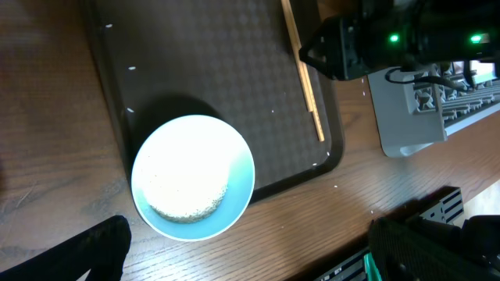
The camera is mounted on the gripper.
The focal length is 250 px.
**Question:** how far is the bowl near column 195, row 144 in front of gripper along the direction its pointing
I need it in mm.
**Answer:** 172

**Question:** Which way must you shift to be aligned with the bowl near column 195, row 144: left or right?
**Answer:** left

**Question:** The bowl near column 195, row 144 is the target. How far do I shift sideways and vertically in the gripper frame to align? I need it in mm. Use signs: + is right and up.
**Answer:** -60, -51

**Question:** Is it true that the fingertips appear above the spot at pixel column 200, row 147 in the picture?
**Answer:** no

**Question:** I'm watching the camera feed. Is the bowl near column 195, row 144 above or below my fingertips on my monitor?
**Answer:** above

